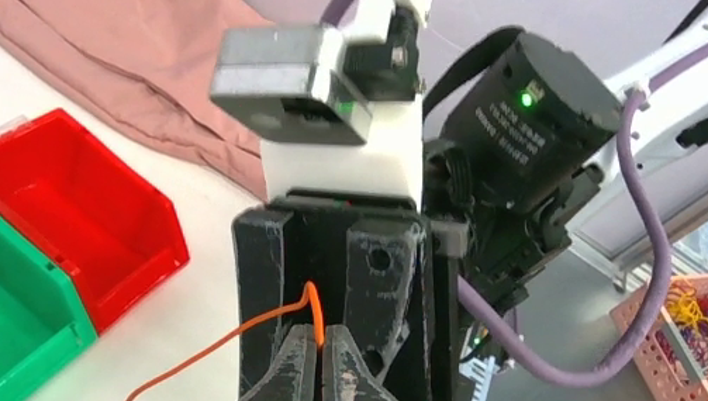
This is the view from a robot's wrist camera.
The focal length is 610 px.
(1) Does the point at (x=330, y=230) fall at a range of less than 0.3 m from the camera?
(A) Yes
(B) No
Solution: A
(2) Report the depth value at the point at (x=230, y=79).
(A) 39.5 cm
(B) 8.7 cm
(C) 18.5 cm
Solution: C
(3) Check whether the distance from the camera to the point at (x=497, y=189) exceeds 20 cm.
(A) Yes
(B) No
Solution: A
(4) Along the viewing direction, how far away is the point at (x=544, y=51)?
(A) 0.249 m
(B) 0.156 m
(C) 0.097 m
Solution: A
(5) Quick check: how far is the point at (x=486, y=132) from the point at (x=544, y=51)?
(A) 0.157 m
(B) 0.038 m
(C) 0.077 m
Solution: B
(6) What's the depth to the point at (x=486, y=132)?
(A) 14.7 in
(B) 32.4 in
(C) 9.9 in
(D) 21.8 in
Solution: C
